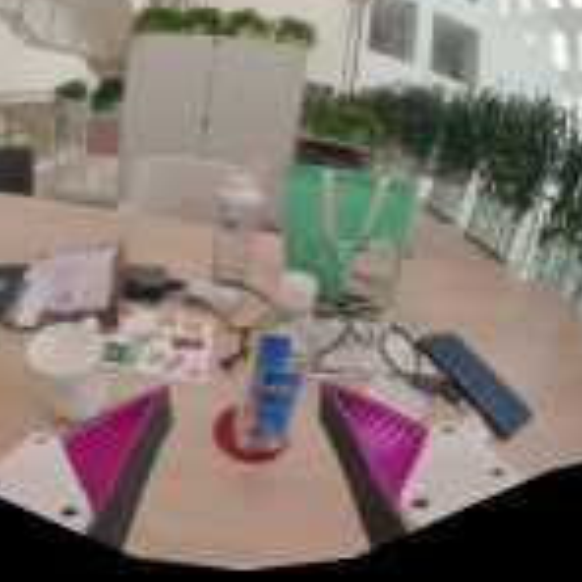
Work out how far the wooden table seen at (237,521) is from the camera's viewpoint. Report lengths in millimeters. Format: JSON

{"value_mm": 278}

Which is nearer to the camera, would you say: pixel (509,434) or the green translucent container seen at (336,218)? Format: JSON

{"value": "pixel (509,434)"}

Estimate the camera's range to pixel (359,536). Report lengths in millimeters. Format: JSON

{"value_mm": 280}

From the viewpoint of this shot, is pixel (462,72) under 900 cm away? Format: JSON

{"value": true}

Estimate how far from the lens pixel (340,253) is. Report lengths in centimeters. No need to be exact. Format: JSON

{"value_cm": 66}

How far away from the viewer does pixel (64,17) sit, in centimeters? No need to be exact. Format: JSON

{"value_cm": 292}

